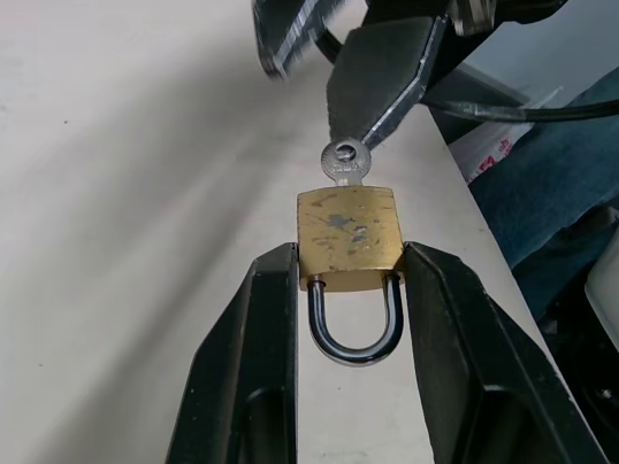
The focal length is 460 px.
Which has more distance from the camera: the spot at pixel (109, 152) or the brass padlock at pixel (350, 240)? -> Looks like the spot at pixel (109, 152).
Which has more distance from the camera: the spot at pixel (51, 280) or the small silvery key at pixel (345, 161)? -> Looks like the spot at pixel (51, 280).
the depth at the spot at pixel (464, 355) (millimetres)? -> Roughly 66 mm from the viewpoint.
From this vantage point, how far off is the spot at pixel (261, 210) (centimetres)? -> Somewhere near 24.0 cm.
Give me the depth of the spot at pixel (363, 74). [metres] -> About 0.122 m.
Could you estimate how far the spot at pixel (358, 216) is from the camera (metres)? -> Close to 0.104 m.
